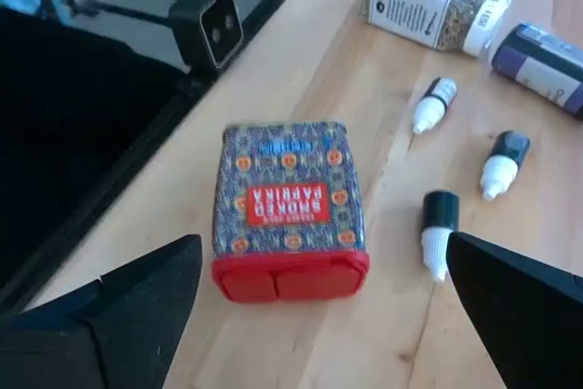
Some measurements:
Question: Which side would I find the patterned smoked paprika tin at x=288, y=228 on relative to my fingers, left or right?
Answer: left

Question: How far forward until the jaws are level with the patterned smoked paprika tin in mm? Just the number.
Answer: 42

